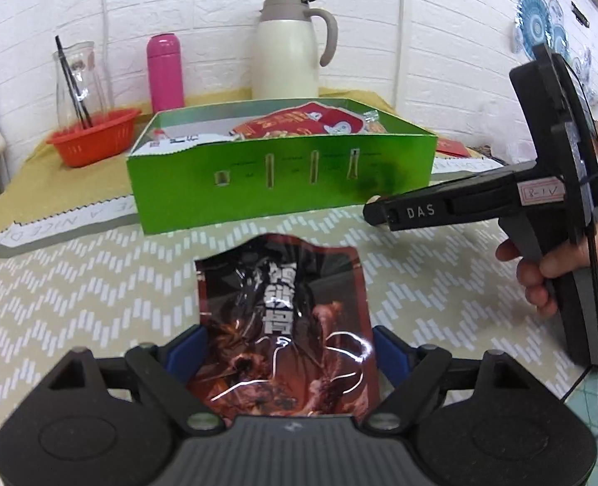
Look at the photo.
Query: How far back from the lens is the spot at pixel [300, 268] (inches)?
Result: 6.4
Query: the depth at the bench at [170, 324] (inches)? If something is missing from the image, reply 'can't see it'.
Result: can't see it
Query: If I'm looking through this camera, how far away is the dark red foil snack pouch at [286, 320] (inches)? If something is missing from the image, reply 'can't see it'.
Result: 5.8
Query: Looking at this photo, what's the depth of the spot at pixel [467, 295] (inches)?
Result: 7.5
